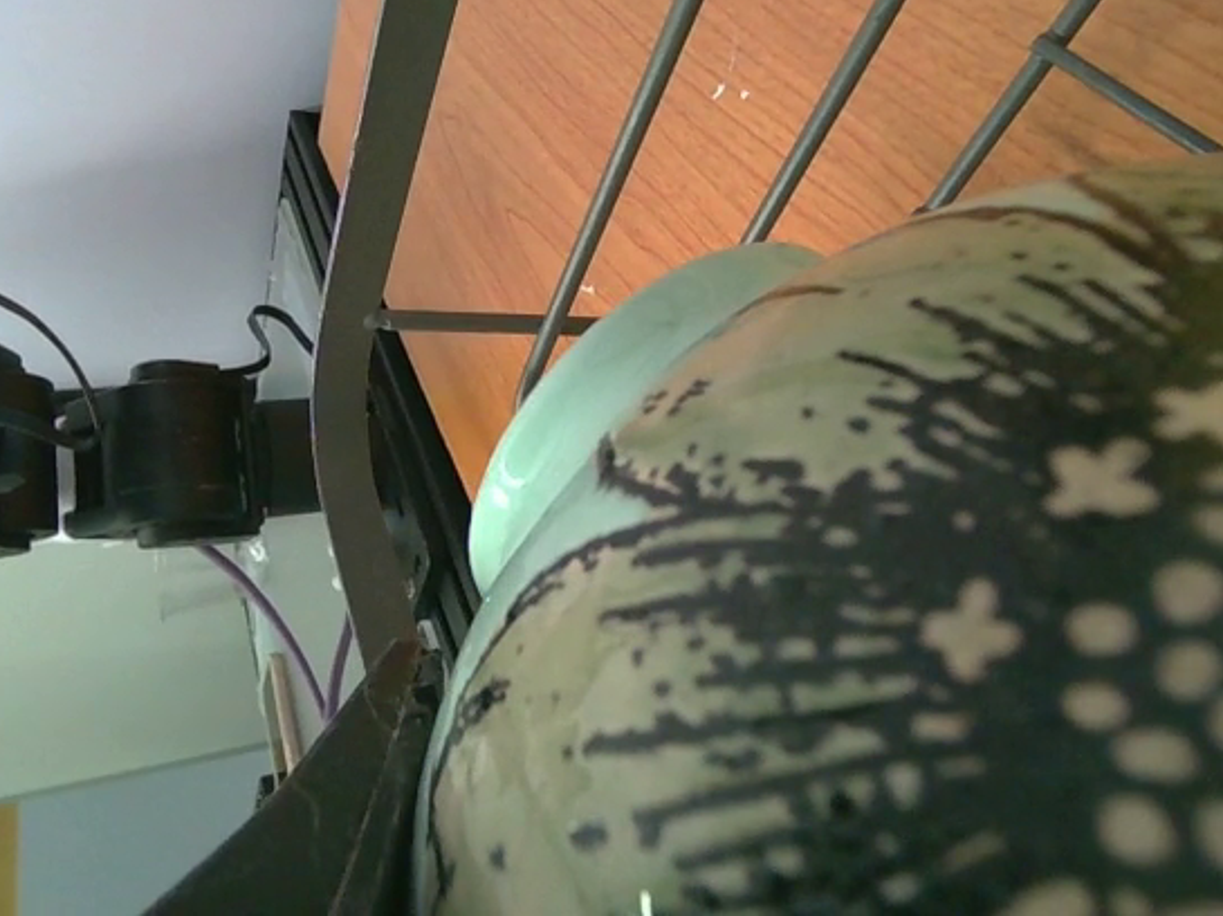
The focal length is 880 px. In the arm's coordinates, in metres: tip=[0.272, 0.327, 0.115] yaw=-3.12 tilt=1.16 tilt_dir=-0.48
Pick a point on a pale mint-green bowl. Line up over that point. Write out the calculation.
Pale mint-green bowl: pixel (624, 353)
Spot straight below the gripper: (1118, 558)
Error right in the image ≈ 0.002 m
Error up in the image ≈ 0.035 m
Image right, in the arm's axes = (cos(yaw), sin(yaw)) = (cos(-3.12), sin(-3.12)) = (-1.000, -0.022)
Image up, in the arm's axes = (-sin(yaw), cos(yaw)) = (0.022, -1.000)
Move = error right × image right + error up × image up = 0.002 × (-1.000, -0.022) + 0.035 × (0.022, -1.000) = (-0.001, -0.035) m
New position = tip + move = (0.272, 0.327) + (-0.001, -0.035) = (0.271, 0.292) m
Length of the move = √((-0.001)² + (-0.035)²) = 0.035 m
Lined up before moving (within 0.02 m)? 0.035 ≥ 0.02, so no
